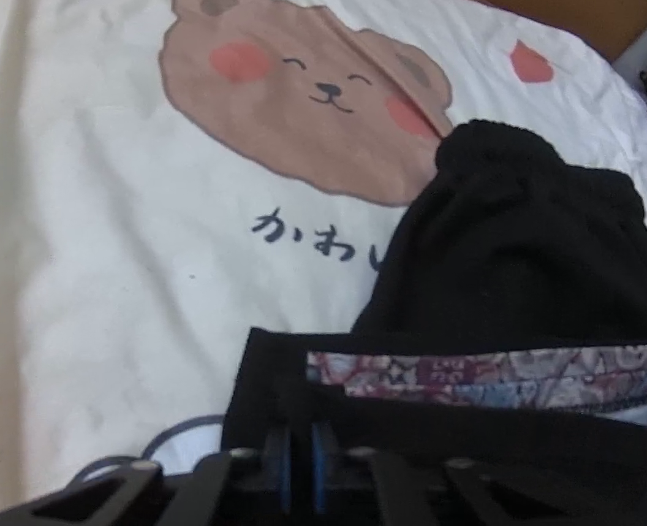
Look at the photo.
how far away is the cream printed sheet at x=68, y=211 from the camera in this shot
Measure in mm. Answer in JSON.
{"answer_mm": 184}

The black garment at x=514, y=273 — depth? Measure in mm. Answer in JSON.
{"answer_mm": 193}

Looking at this photo, what's the depth of point x=583, y=99? Measure in mm. Answer in JSON.
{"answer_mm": 387}

Say the depth of point x=530, y=192. Measure in mm. Answer in JSON.
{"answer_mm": 203}

Could you check which is nearer to the camera, point x=342, y=121 or point x=397, y=234? Answer in JSON.
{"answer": "point x=397, y=234"}

Can you tell how far point x=243, y=437 is from the camera? Measure in mm. Answer in JSON.
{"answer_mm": 157}

Distance of point x=566, y=63 from the lens? Measure in mm. Answer in JSON.
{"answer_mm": 410}

